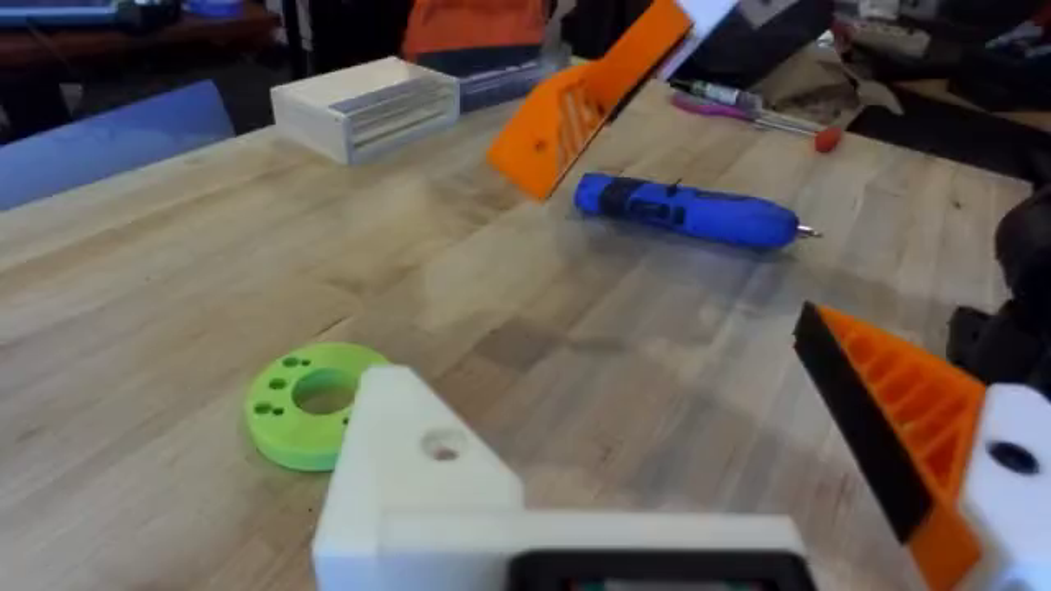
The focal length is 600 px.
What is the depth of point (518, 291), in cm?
47.6
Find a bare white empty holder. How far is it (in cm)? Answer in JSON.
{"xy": [365, 112], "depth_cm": 62.6}
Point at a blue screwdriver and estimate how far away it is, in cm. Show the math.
Location: (690, 209)
Endpoints: (577, 188), (815, 235)
Size in pixels = √((815 - 577)² + (235 - 188)²) = 243 px
Actual size ≈ 22.3 cm
Distance = focal length × actual size / size in pixels = 600 × 22.3 / 243 = 55.1 cm
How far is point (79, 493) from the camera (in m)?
0.306
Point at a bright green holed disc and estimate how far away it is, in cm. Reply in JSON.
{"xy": [312, 403], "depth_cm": 36.2}
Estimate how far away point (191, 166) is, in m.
0.594
